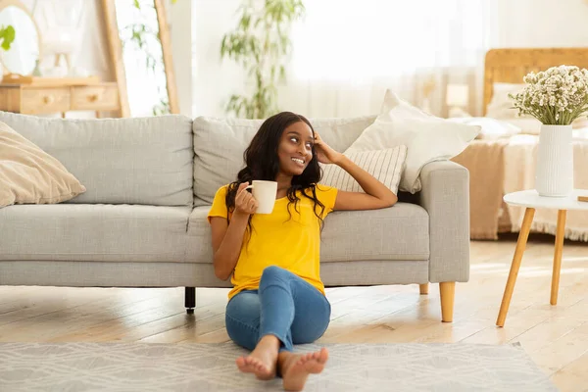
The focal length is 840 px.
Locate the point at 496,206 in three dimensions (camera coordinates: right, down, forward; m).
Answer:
(1.15, 0.06, 4.78)

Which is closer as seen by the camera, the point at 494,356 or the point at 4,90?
the point at 494,356

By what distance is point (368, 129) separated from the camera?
11.2 ft

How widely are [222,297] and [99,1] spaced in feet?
10.0

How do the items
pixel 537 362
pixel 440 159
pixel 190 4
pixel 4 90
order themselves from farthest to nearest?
pixel 190 4 → pixel 4 90 → pixel 440 159 → pixel 537 362

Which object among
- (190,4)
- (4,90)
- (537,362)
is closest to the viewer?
(537,362)

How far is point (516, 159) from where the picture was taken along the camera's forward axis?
4785 millimetres

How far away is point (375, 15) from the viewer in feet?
23.7

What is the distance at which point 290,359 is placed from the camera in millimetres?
2154

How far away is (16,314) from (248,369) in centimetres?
144

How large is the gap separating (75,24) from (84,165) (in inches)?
98.6

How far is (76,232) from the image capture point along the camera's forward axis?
2.93 m

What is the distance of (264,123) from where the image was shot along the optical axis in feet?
9.06

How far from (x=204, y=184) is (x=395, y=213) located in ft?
2.83

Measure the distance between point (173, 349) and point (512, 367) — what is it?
1.03 m

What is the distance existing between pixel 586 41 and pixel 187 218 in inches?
193

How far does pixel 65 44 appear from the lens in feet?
17.5

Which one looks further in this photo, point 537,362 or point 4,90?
point 4,90

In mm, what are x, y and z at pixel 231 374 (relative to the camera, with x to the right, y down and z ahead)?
(-176, 507, 2389)

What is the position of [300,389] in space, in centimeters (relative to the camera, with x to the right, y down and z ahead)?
(2, 50, 219)

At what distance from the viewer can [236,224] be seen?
2.60m

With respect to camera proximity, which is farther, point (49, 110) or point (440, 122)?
point (49, 110)

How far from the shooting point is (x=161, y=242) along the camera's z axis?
2928 mm
